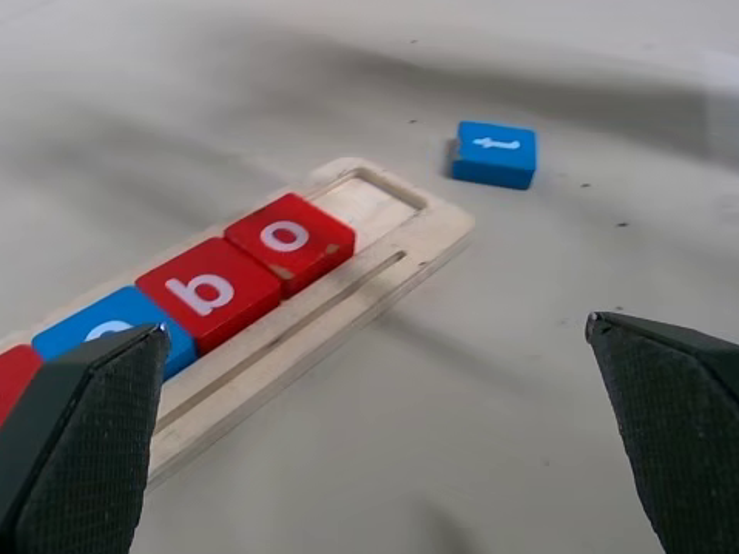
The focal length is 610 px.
How far into the scene is the surface at column 674, row 415, counting from the camera? Reply in plain English.

The depth of the surface at column 674, row 415 is 81 mm.

How far is the wooden tray at column 366, row 266 from where the picture was taken? Reply in plain English.

Looking through the camera, the wooden tray at column 366, row 266 is about 195 mm away.

How far is the surface at column 253, row 192 from where the picture was taken? Reply in plain English.

The z-distance from the camera to the surface at column 253, row 192 is 223 mm.

Give me the depth of the surface at column 273, row 355. Reply in plain English.

In this image, the depth of the surface at column 273, row 355 is roughly 163 mm.

camera distance: the surface at column 633, row 364 less than the loose blue tile at column 496, row 152? Write 1 for yes and 0 for no.

1

How much extra depth does the surface at column 673, row 145 have over the surface at column 389, row 514? Reply in plain English.

The depth of the surface at column 673, row 145 minus the depth of the surface at column 389, row 514 comes out to 145 mm.

Distance of the surface at column 230, row 472 from the lens? Reply in plain English.

Judging by eye, the surface at column 230, row 472 is 137 mm from the camera.

